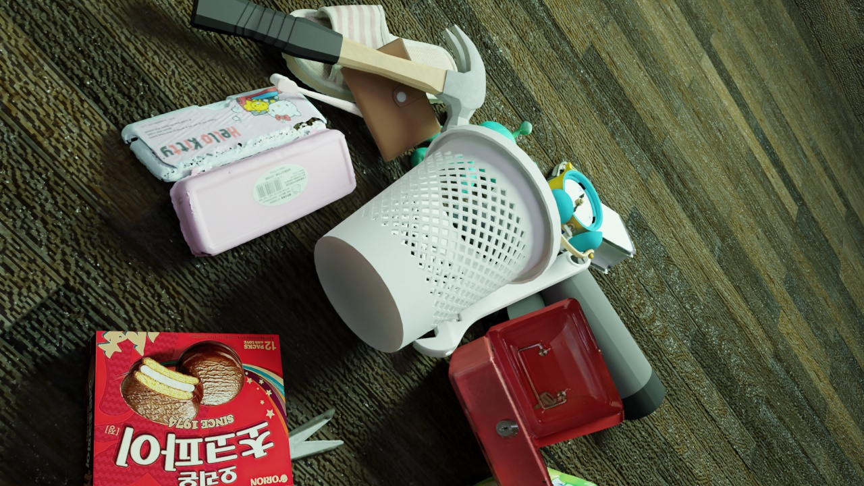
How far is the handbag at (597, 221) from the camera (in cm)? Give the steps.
Edges: (553, 168), (630, 257)
Physical span ≈ 17.9 cm
Apparent span = sqrt((630 - 553)^2 + (257 - 168)^2) = 118 px
Focal length ≈ 620 px
Depth = focal length * physical span / apparent span = 620 * 17.9 / 118 = 94.1 cm
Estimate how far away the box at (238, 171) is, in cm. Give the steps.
Edges: (173, 208), (342, 132)
Physical span ≈ 18.2 cm
Apparent span = sqrt((342 - 173)^2 + (208 - 132)^2) = 185 px
Depth = focal length * physical span / apparent span = 620 * 18.2 / 185 = 61.0 cm
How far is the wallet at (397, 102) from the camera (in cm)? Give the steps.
Edges: (377, 50), (423, 141)
Physical span ≈ 12.0 cm
Apparent span = sqrt((423 - 377)^2 + (141 - 50)^2) = 102 px
Depth = focal length * physical span / apparent span = 620 * 12.0 / 102 = 72.9 cm
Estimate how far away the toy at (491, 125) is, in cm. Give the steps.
Edges: (411, 153), (532, 124)
Physical span ≈ 16.4 cm
Apparent span = sqrt((532 - 411)^2 + (153 - 124)^2) = 124 px
Depth = focal length * physical span / apparent span = 620 * 16.4 / 124 = 82.0 cm
